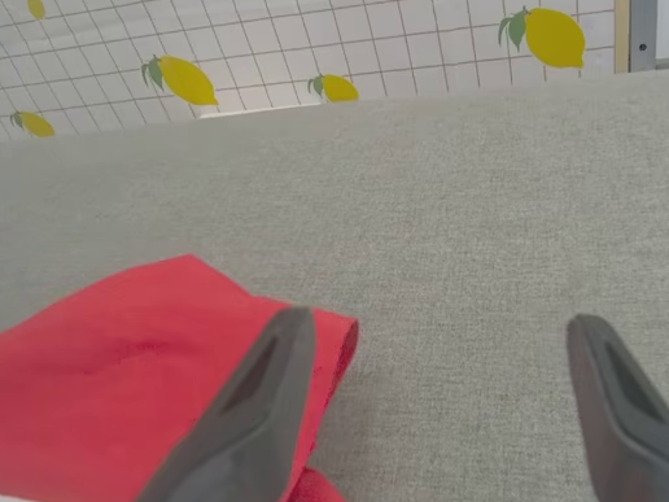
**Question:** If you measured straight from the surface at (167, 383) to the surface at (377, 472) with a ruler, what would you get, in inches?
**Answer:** roughly 3.0 inches

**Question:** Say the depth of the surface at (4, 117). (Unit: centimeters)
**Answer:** roughly 124.9 centimeters

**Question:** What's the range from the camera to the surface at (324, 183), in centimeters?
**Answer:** roughly 37.6 centimeters

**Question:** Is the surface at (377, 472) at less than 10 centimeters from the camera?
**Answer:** no

